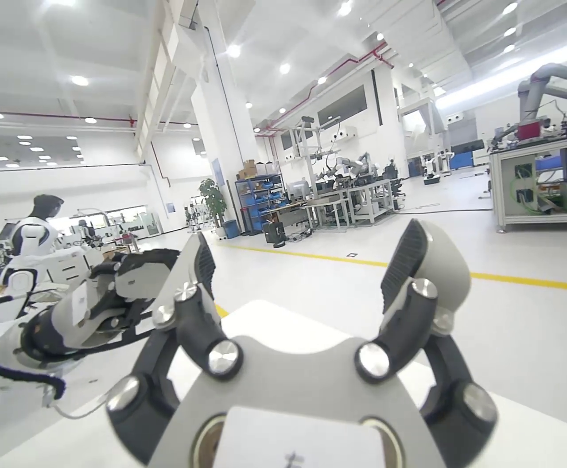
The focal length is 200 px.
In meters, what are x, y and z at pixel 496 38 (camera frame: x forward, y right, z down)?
(4.995, 5.005, -4.608)

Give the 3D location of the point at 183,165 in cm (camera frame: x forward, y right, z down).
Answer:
(688.4, -411.1, -187.1)

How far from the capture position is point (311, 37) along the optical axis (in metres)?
4.753

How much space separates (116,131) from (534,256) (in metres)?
9.604

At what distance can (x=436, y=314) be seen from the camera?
69mm

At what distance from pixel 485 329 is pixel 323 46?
20.936 ft

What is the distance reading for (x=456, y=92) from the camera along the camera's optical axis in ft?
19.560

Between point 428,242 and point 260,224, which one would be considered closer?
point 428,242

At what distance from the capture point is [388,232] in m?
3.306

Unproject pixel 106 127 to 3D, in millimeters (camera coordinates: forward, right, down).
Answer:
(5936, -5832, -2751)

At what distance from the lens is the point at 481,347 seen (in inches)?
41.78

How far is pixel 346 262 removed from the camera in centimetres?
254.2

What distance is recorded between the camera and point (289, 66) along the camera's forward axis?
543.0cm

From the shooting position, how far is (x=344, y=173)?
415.2 centimetres

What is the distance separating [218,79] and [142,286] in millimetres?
6495

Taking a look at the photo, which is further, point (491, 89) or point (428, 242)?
point (491, 89)

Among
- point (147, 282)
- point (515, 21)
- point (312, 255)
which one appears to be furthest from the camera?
point (515, 21)

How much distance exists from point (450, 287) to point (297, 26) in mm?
6141

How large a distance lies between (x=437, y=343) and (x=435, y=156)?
317.61 inches

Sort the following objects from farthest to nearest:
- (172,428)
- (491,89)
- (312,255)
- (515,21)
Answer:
(491,89) → (515,21) → (312,255) → (172,428)

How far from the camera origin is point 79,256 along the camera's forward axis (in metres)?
2.155

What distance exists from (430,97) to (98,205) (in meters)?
10.378

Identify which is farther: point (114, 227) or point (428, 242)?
point (114, 227)
